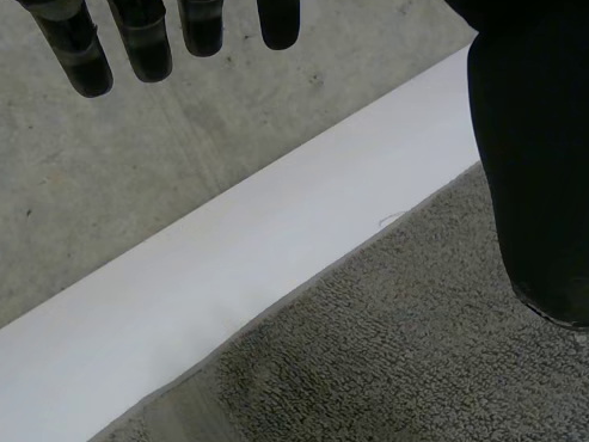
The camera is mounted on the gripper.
Prompt: Which one is more distant from the lens: the spot at (22, 281) or the spot at (293, 98)?
Response: spot at (293, 98)

Prompt: Depth reading at the spot at (394, 108) (mm)? Digits only.
Response: 676

Prompt: Is the spot at (92, 259) located more distant from the camera compared to the spot at (428, 38)? Reply YES or NO.
Response: NO

Prompt: Along the viewing direction, how far away is the spot at (132, 243) (mm)? Digits only.
Response: 605

Prompt: I'd like to know the distance between the spot at (22, 281) and the spot at (132, 243). Answer in mm. Digits only.
Response: 132

